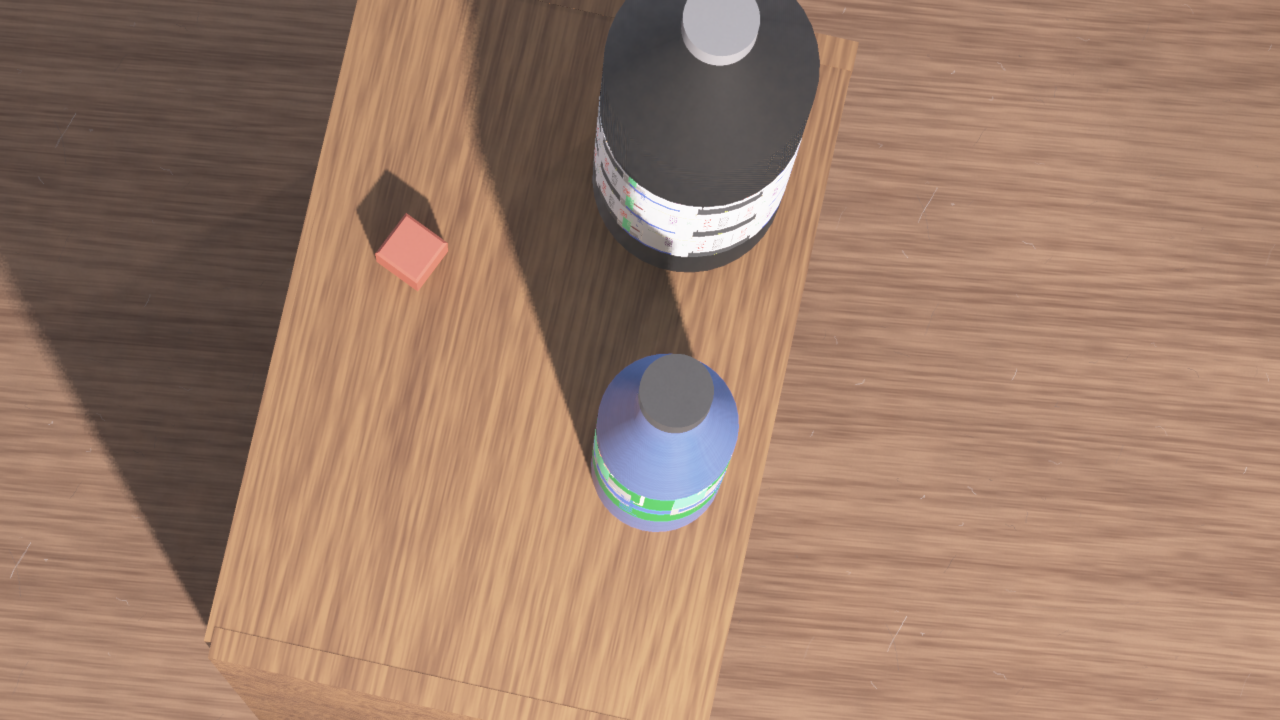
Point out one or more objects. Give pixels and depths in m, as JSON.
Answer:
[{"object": "bottle", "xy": [663, 441], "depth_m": 1.719}]

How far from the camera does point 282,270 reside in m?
2.318

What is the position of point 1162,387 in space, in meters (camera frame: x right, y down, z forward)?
(0.290, 0.015, 2.323)

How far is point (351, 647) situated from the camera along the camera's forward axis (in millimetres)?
1892

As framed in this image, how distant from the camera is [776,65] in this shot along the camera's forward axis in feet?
5.465

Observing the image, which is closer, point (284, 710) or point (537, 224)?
point (537, 224)

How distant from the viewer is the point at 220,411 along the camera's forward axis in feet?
7.561

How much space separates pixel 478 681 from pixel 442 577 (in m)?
0.050

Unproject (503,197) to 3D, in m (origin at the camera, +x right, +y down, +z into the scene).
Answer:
(-0.063, -0.075, 1.926)

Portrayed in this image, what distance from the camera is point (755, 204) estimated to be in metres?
1.799

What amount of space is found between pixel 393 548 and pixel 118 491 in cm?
43.3

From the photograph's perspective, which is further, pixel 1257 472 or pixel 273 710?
pixel 1257 472

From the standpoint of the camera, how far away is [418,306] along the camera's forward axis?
1.917m

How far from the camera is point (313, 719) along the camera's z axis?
85.19 inches

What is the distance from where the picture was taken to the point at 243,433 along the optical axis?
230.3 centimetres

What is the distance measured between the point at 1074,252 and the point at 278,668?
2.077ft

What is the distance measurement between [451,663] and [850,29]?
595 millimetres

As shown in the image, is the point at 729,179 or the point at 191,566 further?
the point at 191,566
